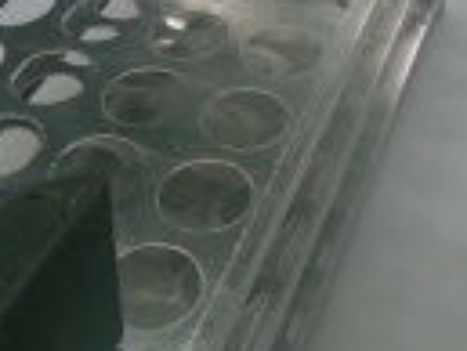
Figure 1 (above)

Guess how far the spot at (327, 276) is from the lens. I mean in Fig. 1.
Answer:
21.9 cm
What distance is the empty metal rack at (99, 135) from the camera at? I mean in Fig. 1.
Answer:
17.3 cm
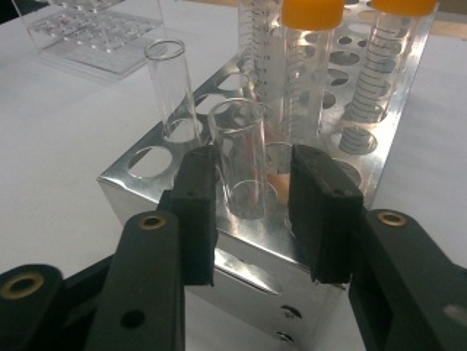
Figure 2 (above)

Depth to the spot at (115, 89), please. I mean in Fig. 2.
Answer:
32.0 cm
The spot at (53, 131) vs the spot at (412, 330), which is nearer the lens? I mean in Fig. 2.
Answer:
the spot at (412, 330)
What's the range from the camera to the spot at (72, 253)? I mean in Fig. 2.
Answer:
18.9 cm
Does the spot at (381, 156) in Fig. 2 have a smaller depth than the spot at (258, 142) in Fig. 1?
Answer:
yep
